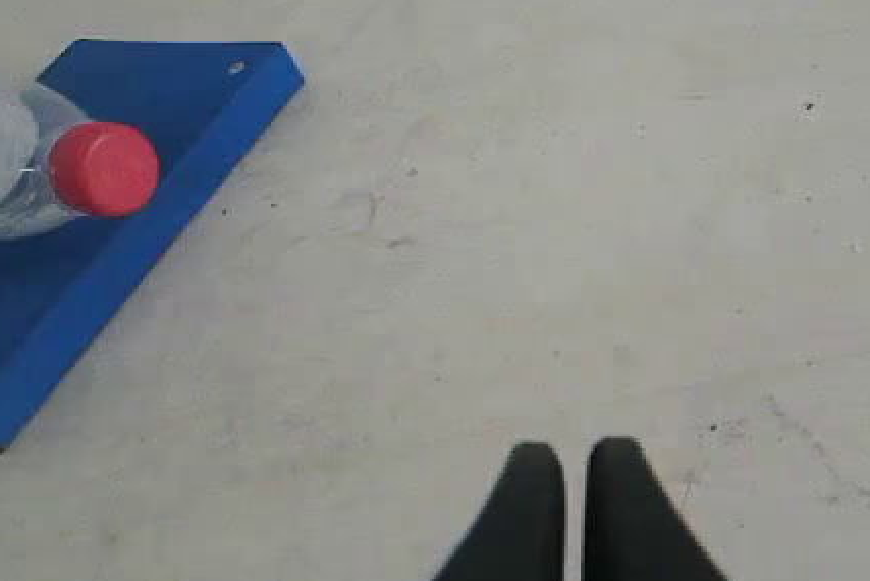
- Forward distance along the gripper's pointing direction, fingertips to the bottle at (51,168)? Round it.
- Around 23 centimetres
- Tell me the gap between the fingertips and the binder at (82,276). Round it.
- Around 31 centimetres
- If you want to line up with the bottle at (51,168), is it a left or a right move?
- Left
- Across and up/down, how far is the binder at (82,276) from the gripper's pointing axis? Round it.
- 18 centimetres left, 7 centimetres down
